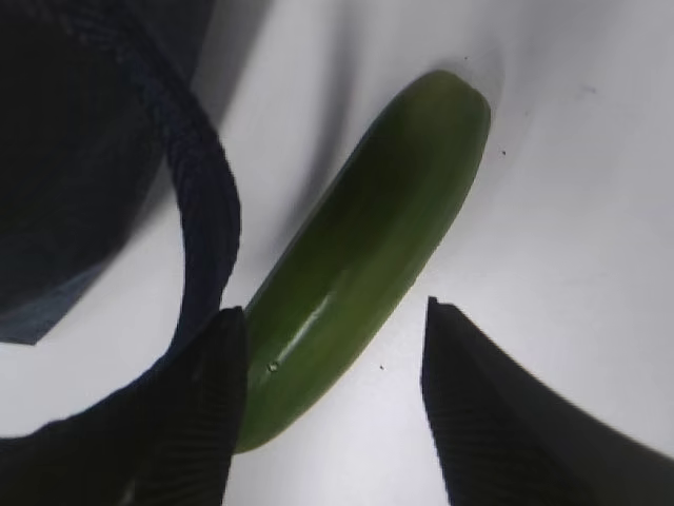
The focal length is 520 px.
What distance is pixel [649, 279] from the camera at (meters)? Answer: ~0.197 meters
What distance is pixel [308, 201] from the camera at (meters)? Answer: ~0.227 meters
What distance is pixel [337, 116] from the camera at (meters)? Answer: ~0.221 meters
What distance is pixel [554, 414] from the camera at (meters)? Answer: ~0.076 meters
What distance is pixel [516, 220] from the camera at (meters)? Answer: ~0.207 meters
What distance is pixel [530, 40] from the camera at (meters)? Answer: ~0.201 meters
